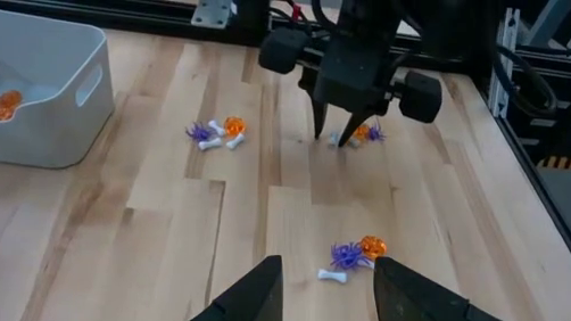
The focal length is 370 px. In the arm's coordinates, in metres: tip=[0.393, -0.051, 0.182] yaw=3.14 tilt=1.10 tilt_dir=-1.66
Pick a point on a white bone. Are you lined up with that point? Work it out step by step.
White bone: pixel (328, 274)
Spot straight below the gripper: below the picture
Offset right in the picture ~ 0.044 m
Offset up in the picture ~ 0.114 m
Picture right, in the arm's axes = (cos(yaw), sin(yaw)) = (cos(3.14), sin(3.14)) = (-1.000, 0.002)
Picture up, in the arm's axes = (-sin(yaw), cos(yaw)) = (-0.002, -1.000)
Move = offset right * picture right + offset up * picture up = 0.044 * (-1.000, 0.002) + 0.114 * (-0.002, -1.000) = (-0.044, -0.114) m
Target = tip + move = (0.393, -0.051) + (-0.044, -0.114) = (0.349, -0.165) m
Distance to move = sqrt((-0.044)**2 + (-0.114)**2) = 0.122 m
Lined up (within 0.02 m)? 0.122 >= 0.02, so no
